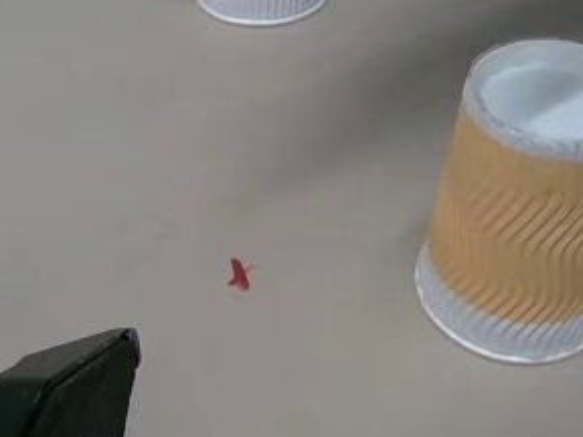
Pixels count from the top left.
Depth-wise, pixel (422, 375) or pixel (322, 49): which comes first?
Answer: pixel (422, 375)
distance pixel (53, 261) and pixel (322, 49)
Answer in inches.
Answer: 6.6
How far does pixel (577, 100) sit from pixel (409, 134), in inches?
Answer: 4.8
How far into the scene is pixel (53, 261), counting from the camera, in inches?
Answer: 11.9
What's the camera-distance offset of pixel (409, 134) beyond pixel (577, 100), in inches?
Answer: 4.6
